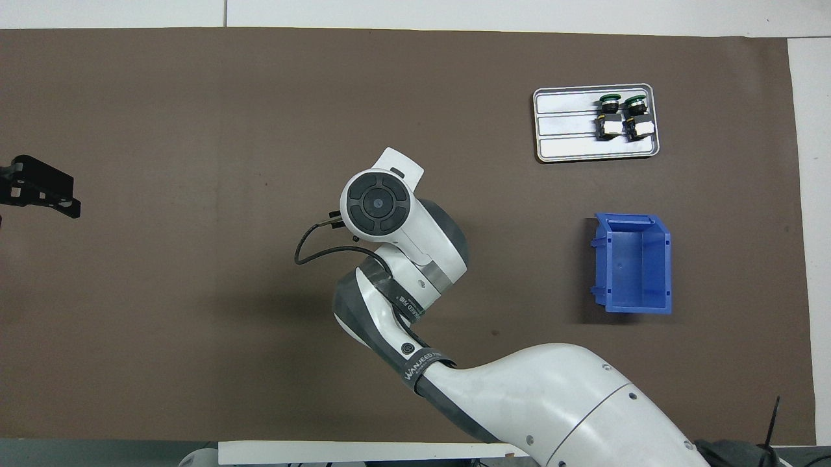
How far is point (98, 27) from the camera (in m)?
0.89
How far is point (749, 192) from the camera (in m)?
0.86
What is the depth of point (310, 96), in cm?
87.8
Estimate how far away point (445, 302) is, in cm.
84.3
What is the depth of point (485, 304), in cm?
84.3
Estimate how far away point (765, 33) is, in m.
0.89
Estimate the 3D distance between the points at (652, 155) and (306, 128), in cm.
67.8
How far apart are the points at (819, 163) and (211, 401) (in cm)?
124.6
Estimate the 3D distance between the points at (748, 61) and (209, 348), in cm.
118.1
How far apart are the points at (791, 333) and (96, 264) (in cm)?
132.1
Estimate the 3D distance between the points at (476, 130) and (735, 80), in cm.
52.3
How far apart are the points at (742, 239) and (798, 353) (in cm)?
23.6
